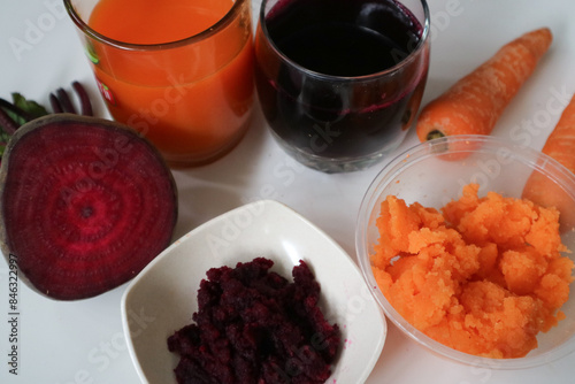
Prompt: In this picture, how far from the camera is the orange carrot at 484,90 in cm? Tell me briefly.
Response: Depth: 53 cm.

